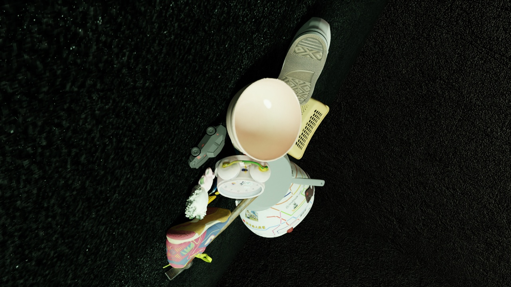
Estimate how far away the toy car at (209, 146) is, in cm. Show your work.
Edge pixels: (223, 126), (192, 168)
Real size ≈ 9.1 cm
Size in pixels = √((223 - 192)² + (168 - 126)²) = 52 px
Focal length ≈ 370 px
Distance from the camera = focal length · real size / size in pixels = 370 · 9.1 / 52 = 64.8 cm
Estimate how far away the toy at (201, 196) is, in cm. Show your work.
Edge pixels: (208, 167), (196, 218)
Real size ≈ 10.8 cm
Size in pixels = √((208 - 196)² + (218 - 167)²) = 52 px
Distance from the camera = focal length · real size / size in pixels = 370 · 10.8 / 52 = 76.8 cm
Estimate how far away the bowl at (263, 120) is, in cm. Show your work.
Edge pixels: (264, 78), (264, 162)
Real size ≈ 15.6 cm
Size in pixels = 162 - 78 = 84 px
Distance from the camera = focal length · real size / size in pixels = 370 · 15.6 / 84 = 68.7 cm
